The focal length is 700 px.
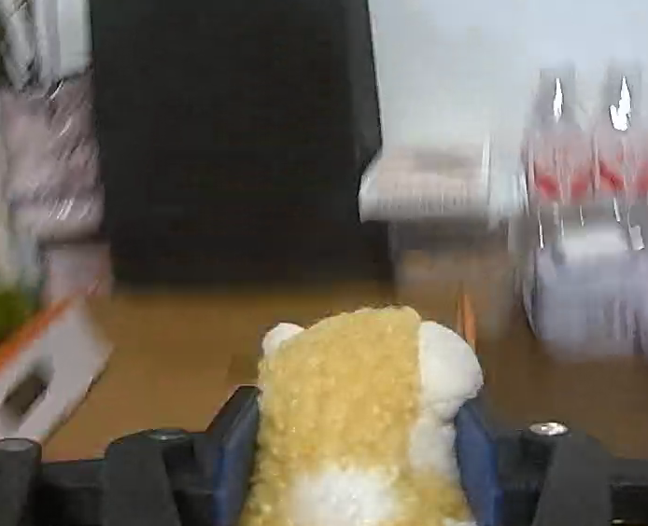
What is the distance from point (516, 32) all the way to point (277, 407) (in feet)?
1.818

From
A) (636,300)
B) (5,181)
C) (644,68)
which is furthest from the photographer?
(5,181)

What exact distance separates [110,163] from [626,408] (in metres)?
0.484

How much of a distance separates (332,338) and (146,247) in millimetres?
533

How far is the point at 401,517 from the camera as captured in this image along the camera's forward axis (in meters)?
0.102

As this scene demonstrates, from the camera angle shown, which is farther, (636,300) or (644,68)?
(644,68)

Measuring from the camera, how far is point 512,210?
0.533 m

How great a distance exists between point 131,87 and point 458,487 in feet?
1.812

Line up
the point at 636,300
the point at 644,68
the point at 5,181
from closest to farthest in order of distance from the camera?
1. the point at 636,300
2. the point at 644,68
3. the point at 5,181

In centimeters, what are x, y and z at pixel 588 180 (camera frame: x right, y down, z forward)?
(23.0, -7.1, 57.3)

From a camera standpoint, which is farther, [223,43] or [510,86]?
[510,86]

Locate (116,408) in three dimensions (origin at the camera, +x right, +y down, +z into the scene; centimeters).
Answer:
(-16.5, 11.6, 52.6)

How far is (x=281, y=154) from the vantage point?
0.569 m

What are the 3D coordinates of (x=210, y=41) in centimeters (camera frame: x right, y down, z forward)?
(-9.6, -18.3, 55.3)

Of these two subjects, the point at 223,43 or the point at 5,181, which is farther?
the point at 5,181

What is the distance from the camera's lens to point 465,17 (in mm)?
596

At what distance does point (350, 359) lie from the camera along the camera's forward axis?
5.03 inches

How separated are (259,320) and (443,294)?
5.76 inches

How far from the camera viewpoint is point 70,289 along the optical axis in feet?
2.233

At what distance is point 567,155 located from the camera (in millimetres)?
581

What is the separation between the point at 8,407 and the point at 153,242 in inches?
8.95

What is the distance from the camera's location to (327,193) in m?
0.569

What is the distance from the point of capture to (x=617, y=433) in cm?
43.1
